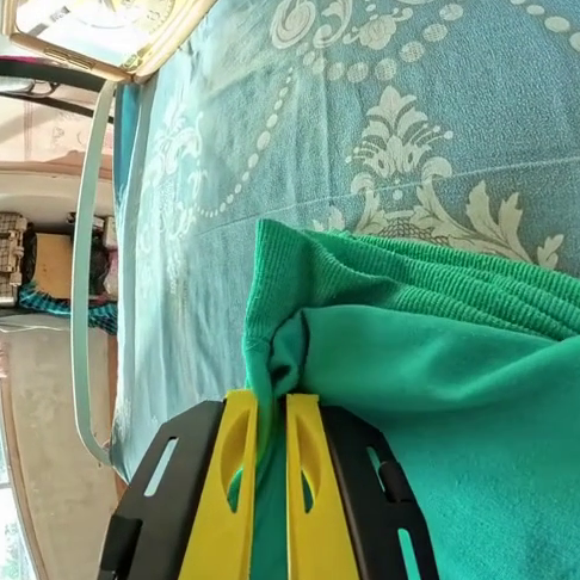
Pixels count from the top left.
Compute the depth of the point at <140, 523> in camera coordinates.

Roughly 5.8 centimeters from the viewpoint.

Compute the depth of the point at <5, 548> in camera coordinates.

Roughly 166.0 centimeters from the viewpoint.

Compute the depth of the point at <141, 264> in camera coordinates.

Roughly 53.3 centimeters from the viewpoint.

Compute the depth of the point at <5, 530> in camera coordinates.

Roughly 171.2 centimeters from the viewpoint.

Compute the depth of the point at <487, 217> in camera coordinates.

Roughly 15.8 centimeters from the viewpoint.

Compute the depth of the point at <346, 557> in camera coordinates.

Roughly 5.3 centimeters from the viewpoint.

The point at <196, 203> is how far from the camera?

39.9 centimeters or so.

